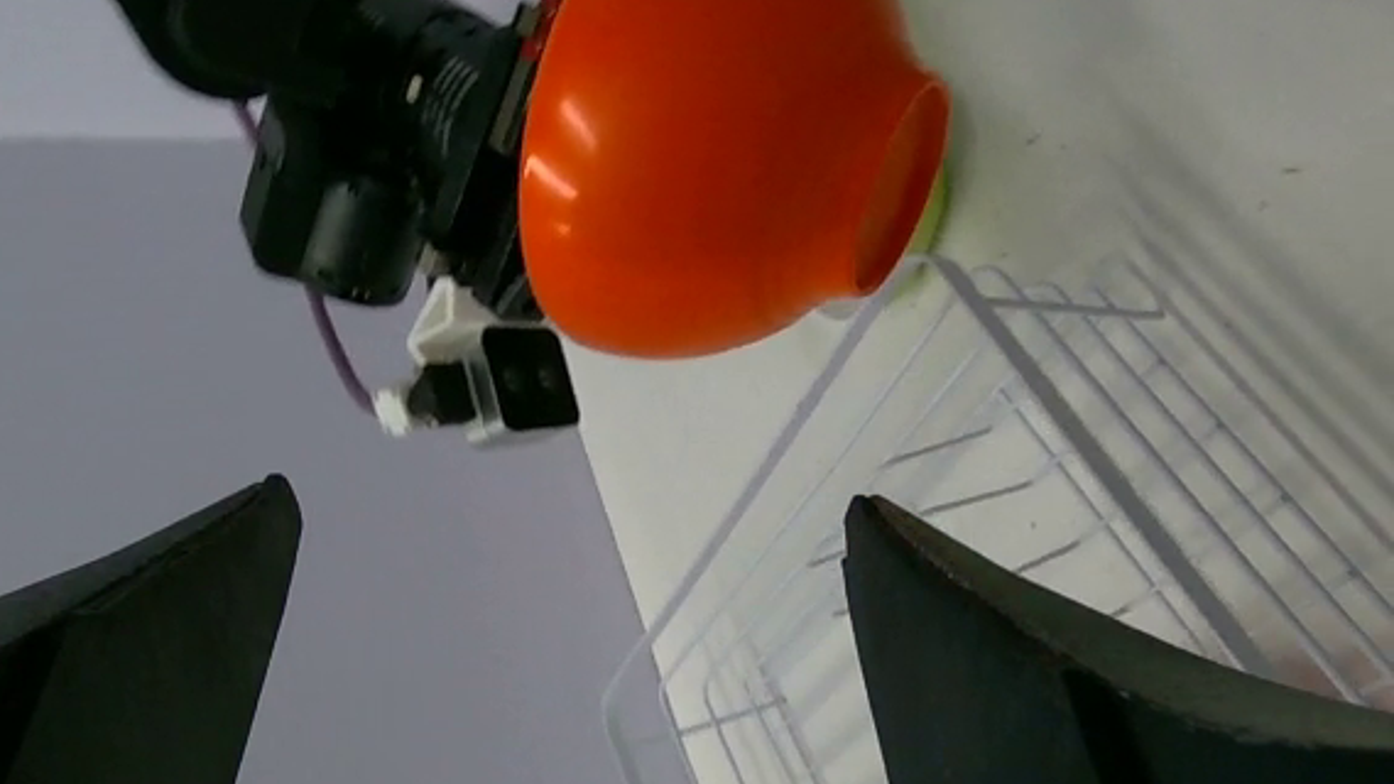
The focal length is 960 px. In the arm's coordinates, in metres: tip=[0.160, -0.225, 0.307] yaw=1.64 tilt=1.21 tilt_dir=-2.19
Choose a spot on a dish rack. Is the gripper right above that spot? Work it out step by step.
Dish rack: pixel (1103, 437)
Going straight down, the gripper lands: right of the picture
Gap right in the picture ~ -0.125 m
Gap up in the picture ~ -0.054 m
Picture right, in the arm's axes = (cos(yaw), sin(yaw)) = (cos(1.64), sin(1.64)) = (-0.069, 0.998)
Picture up, in the arm's axes = (-sin(yaw), cos(yaw)) = (-0.998, -0.069)
Move = gap right * picture right + gap up * picture up = -0.125 * (-0.069, 0.998) + (-0.054) * (-0.998, -0.069) = (0.063, -0.121) m
New position = tip + move = (0.160, -0.225) + (0.063, -0.121) = (0.223, -0.346) m
Distance to move = sqrt(0.063**2 + (-0.121)**2) = 0.136 m
Lined up (within 0.02 m)? 0.136 >= 0.02, so no
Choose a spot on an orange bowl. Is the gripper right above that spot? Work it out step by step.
Orange bowl: pixel (738, 131)
Going straight down, the gripper lands: right of the picture
Gap right in the picture ~ -0.019 m
Gap up in the picture ~ 0.059 m
Picture right, in the arm's axes = (cos(yaw), sin(yaw)) = (cos(1.64), sin(1.64)) = (-0.069, 0.998)
Picture up, in the arm's axes = (-sin(yaw), cos(yaw)) = (-0.998, -0.069)
Move = gap right * picture right + gap up * picture up = -0.019 * (-0.069, 0.998) + 0.059 * (-0.998, -0.069) = (-0.058, -0.023) m
New position = tip + move = (0.160, -0.225) + (-0.058, -0.023) = (0.102, -0.248) m
Distance to move = sqrt((-0.058)**2 + (-0.023)**2) = 0.062 m
Lined up (within 0.02 m)? 0.062 >= 0.02, so no
